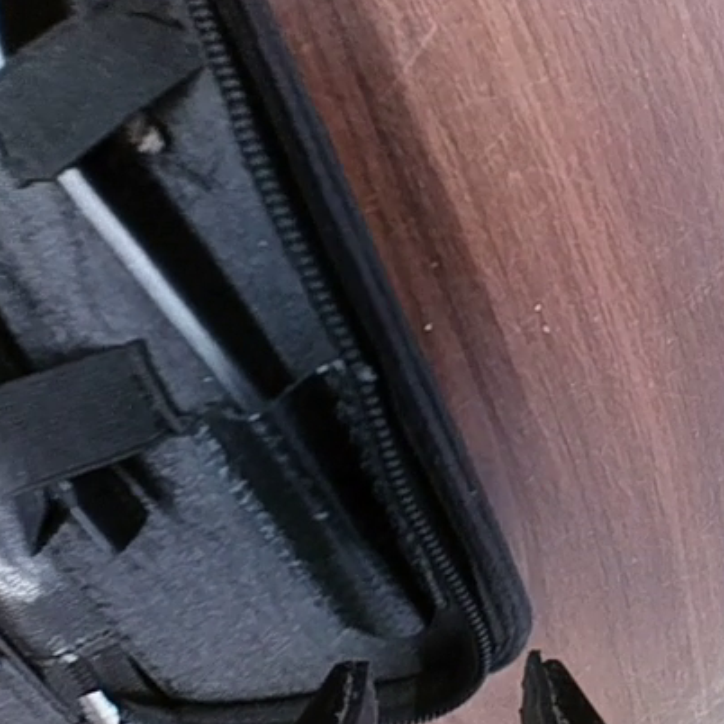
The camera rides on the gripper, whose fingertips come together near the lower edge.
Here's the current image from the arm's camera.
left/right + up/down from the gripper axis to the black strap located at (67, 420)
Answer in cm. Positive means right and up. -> (-6.6, 4.0)
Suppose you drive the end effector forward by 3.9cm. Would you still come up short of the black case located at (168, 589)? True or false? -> False
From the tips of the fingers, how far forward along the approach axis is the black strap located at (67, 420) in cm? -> 1.8
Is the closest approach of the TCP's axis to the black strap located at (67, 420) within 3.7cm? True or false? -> False
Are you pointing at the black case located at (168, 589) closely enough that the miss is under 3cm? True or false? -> False
